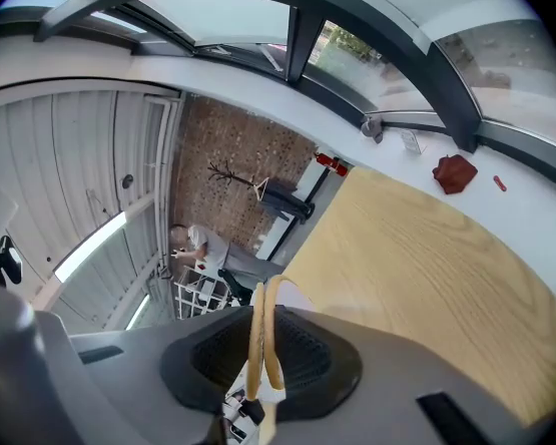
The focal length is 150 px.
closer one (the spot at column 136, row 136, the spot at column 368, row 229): The spot at column 368, row 229.
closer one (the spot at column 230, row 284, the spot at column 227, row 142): The spot at column 227, row 142.
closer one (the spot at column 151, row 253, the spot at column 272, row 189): The spot at column 272, row 189.
